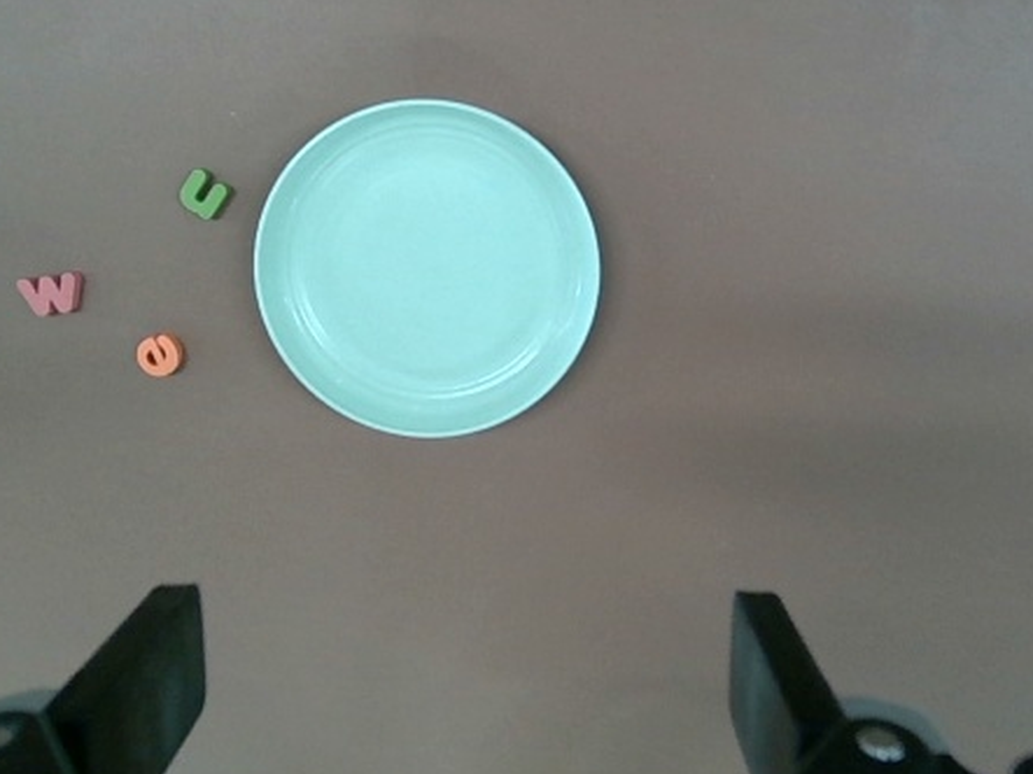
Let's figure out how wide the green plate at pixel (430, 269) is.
19.9 cm
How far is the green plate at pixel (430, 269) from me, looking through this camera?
54.0 cm
